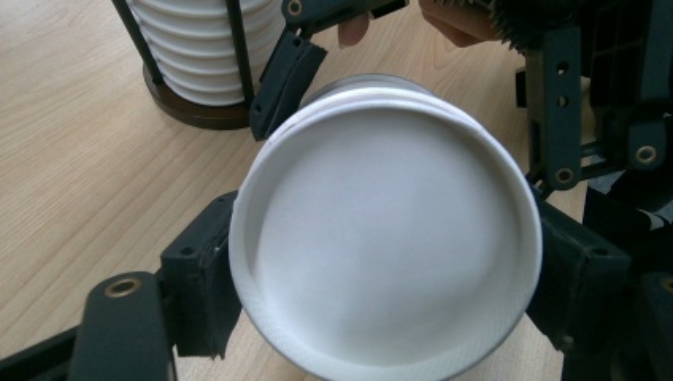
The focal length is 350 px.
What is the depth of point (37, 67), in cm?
23.8
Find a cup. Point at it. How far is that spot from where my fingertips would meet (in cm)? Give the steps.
Where the fingertips would meet: at (366, 213), depth ≈ 11.4 cm
Cup: at (386, 242), depth ≈ 7.2 cm
Ahead = object depth - fingertip depth = 7.2 - 11.4 = -4.2 cm
Right of the fingertips ≈ 0.1 cm
Down from the fingertips ≈ 0.3 cm
Straight-line distance = √(ahead² + right² + down²) = √((-4.2)² + 0.1² + 0.3²) = 4.2 cm
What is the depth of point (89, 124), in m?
0.220
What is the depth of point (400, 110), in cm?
6.3
